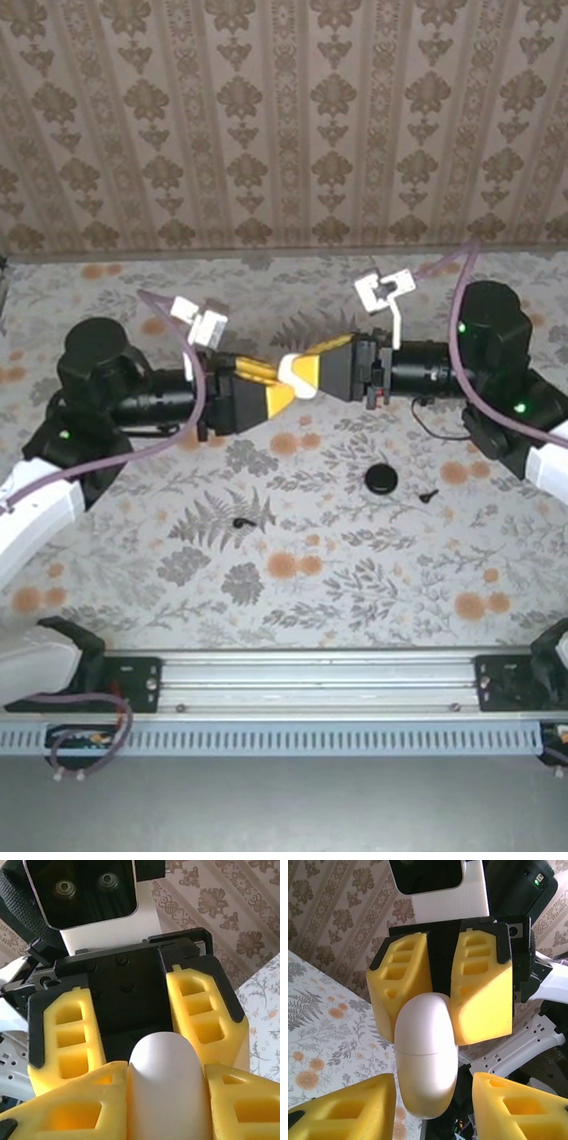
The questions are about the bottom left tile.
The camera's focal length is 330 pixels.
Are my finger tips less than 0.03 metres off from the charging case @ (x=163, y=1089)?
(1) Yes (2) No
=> (1) Yes
